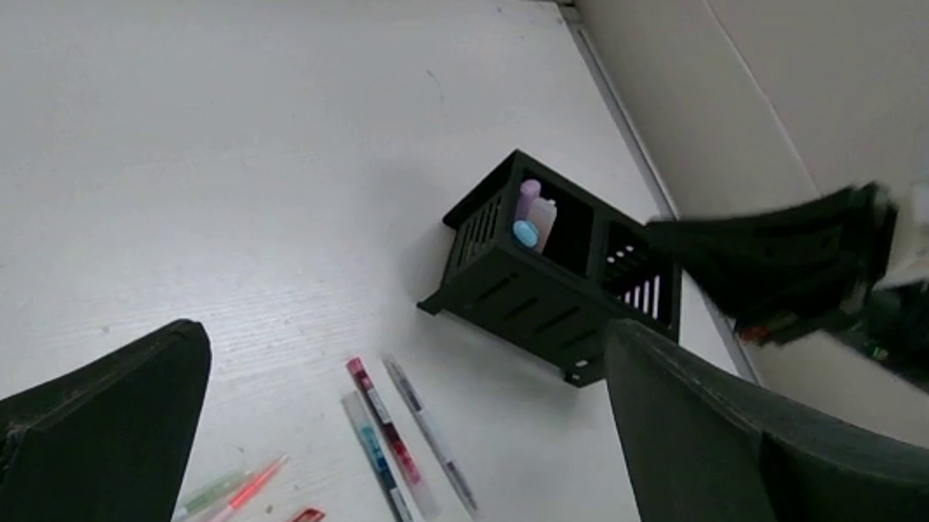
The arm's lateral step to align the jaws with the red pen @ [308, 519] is 82 mm to the left.
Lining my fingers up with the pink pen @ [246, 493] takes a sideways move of 124 mm to the left.
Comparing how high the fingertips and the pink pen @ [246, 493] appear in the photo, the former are higher.
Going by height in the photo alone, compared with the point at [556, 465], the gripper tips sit higher.
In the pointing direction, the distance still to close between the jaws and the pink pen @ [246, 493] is 92 mm.
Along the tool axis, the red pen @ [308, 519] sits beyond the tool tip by 80 mm.
